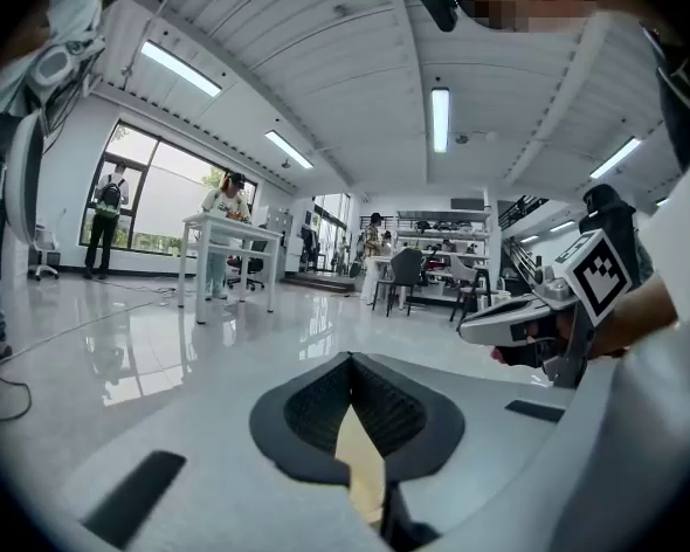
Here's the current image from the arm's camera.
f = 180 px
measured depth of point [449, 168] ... 307 centimetres
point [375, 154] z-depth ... 307 centimetres
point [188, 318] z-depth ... 107 centimetres
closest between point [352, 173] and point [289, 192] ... Point [352, 173]
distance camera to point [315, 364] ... 86 centimetres
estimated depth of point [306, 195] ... 487 centimetres
